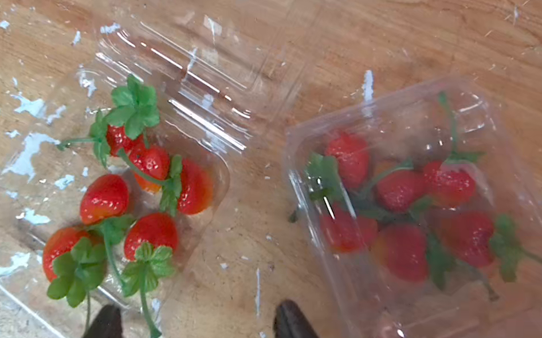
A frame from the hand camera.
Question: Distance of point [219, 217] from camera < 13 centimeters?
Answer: no

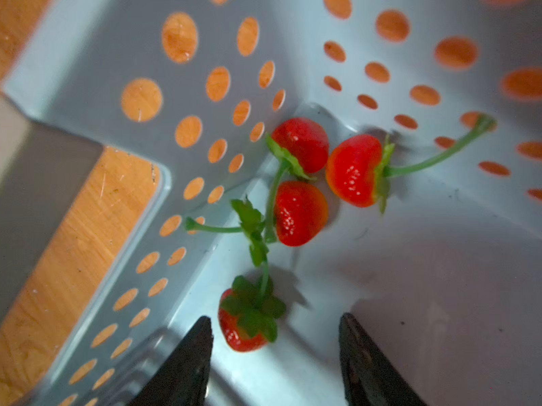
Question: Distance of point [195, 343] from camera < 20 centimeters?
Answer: yes

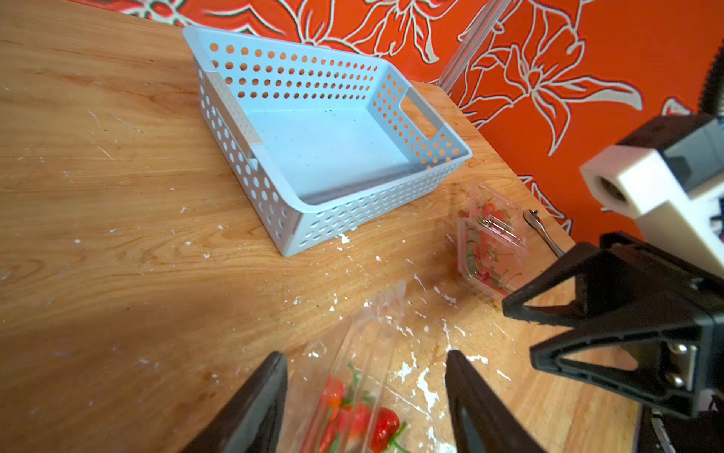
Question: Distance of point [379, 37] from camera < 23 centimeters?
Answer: no

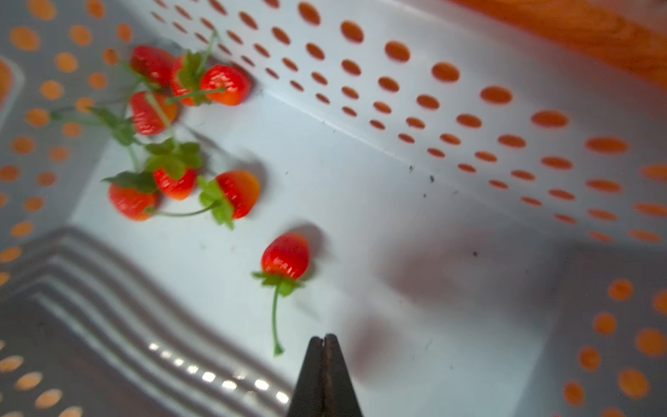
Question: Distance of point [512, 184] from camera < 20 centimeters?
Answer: yes

